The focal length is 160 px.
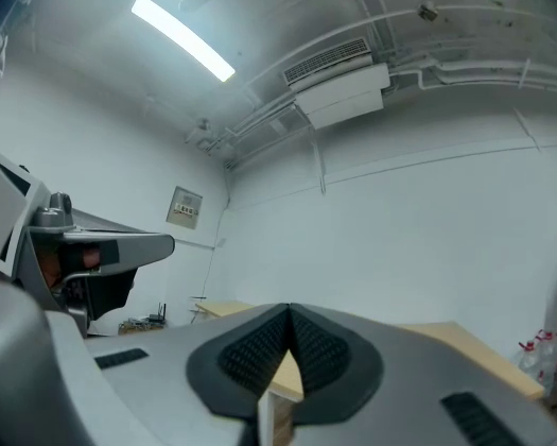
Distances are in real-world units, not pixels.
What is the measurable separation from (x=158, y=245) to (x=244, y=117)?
2.17 metres

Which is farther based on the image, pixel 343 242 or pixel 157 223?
pixel 157 223

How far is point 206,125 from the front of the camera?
1623 millimetres

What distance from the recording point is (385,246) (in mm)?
1071

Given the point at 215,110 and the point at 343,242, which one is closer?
the point at 343,242

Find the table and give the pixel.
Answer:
(469, 343)

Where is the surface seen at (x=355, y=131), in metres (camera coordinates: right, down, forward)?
(0.836, -1.020, 1.512)

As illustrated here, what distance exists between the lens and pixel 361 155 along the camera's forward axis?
55.31 inches

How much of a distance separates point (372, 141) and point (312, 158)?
26.61 inches

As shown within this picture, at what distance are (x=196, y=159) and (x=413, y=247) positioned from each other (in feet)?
8.85

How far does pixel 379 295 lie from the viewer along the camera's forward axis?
1.00 meters

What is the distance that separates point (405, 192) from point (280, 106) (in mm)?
1547

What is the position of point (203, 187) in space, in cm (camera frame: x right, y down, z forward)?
(-107.5, -50.6, 216.9)

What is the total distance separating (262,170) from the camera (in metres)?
2.19

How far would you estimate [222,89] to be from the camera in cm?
145.8

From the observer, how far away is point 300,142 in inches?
75.50

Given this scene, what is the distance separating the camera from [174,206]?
1828 mm

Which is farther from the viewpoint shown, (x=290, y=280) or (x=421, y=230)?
(x=290, y=280)
